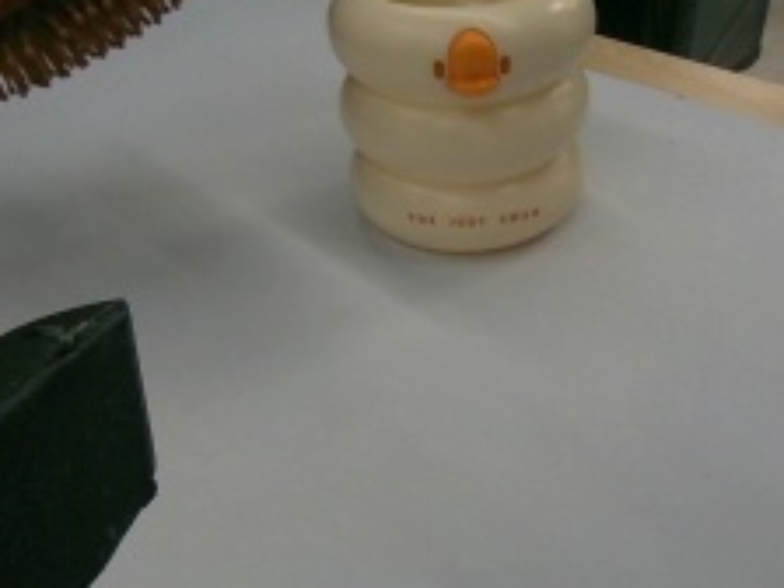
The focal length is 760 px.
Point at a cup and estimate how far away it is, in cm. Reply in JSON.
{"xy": [460, 19], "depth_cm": 25.7}
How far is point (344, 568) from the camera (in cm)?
21.0
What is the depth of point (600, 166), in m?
0.377
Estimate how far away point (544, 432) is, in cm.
24.5
